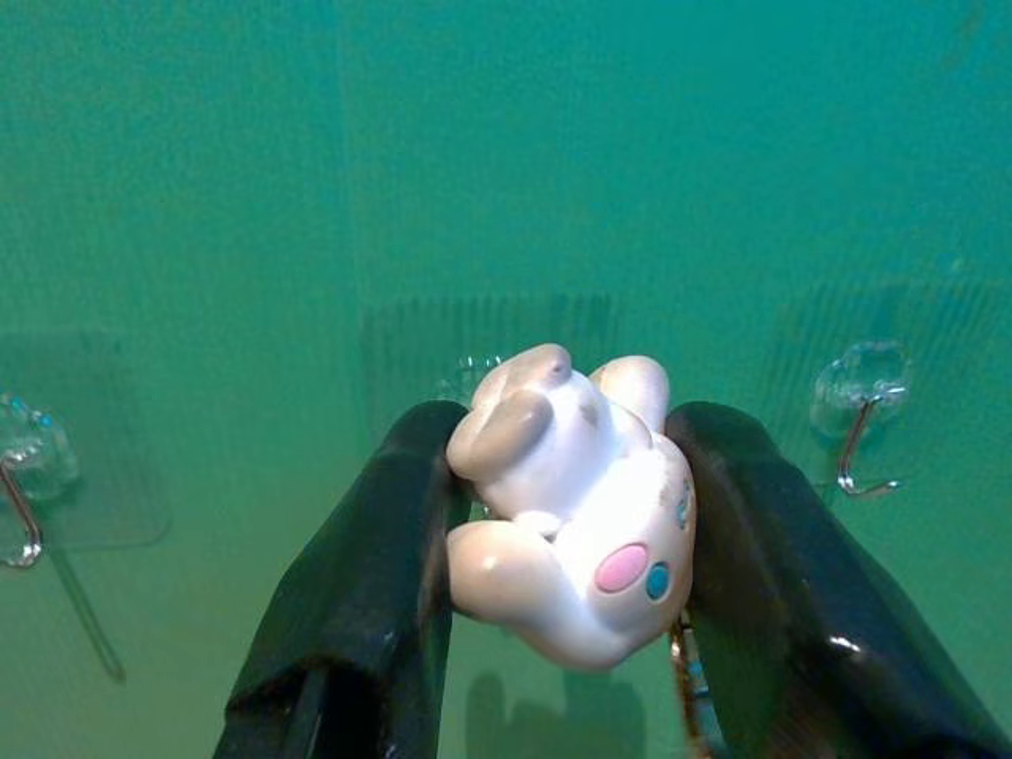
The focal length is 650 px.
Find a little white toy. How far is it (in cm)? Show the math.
Pixel: (581, 568)
Edges: (571, 366), (571, 668)
Size in the image = 668 - 366 = 302 px
True size ≈ 3.6 cm
Depth = focal length * true size / size in the image = 650 * 3.6 / 302 = 7.7 cm
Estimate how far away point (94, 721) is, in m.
0.182
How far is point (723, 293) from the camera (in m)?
0.137
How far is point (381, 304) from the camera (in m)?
0.127
